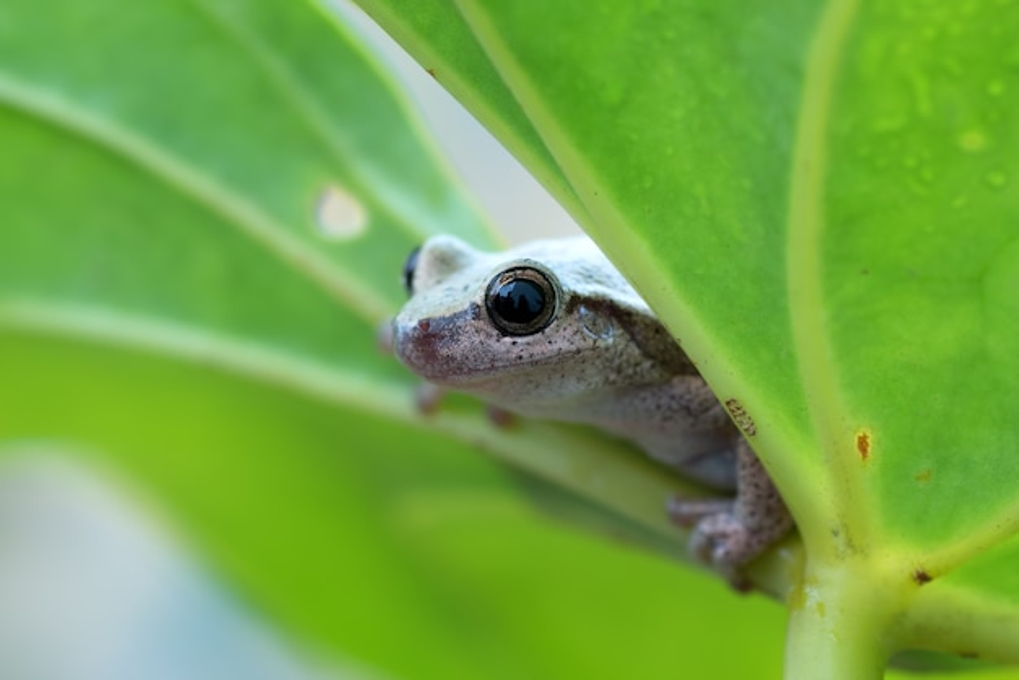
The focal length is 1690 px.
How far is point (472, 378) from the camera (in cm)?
9.6
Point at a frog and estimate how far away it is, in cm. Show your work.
Pixel: (585, 374)
Endpoints: (415, 251), (790, 521)
Size in the image = sqrt((790 - 415)**2 + (521 - 251)**2) = 462 px
Actual size ~ 2.7 cm
Distance = focal length * actual size / size in the image = 1690 * 2.7 / 462 = 9.9 cm
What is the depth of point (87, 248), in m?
0.107
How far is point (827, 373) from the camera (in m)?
0.075
